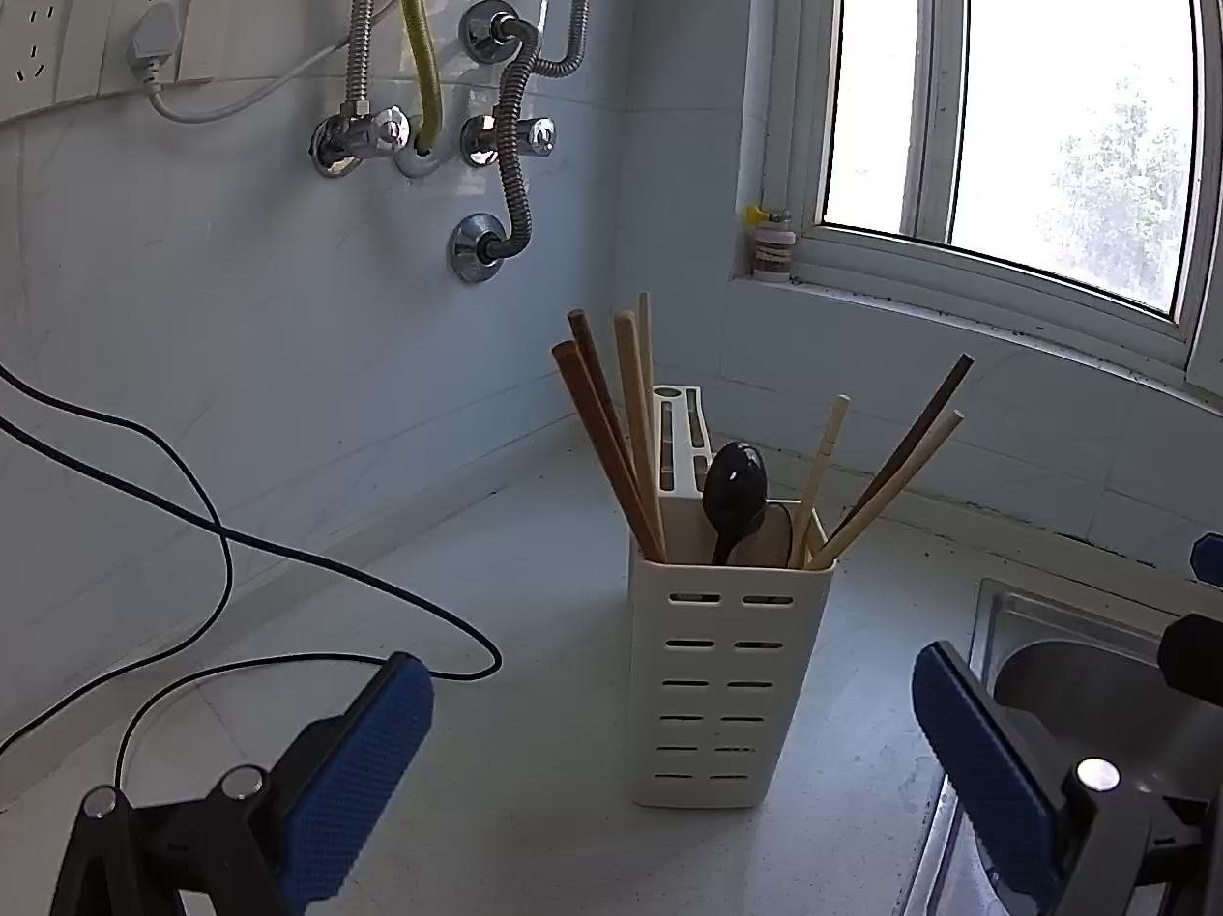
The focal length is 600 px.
Q1. To make the dark spoon at (734, 488) as far from the camera as the small jar at (771, 256), which way would the dark spoon at (734, 488) need to move, away from the camera or toward the camera?
A1. away from the camera

Q2. If a portrait-mode effect kept the foreground crisp and blurred the background, which of the small jar at (771, 256) or the dark spoon at (734, 488) would end up sharper?
A2. the dark spoon

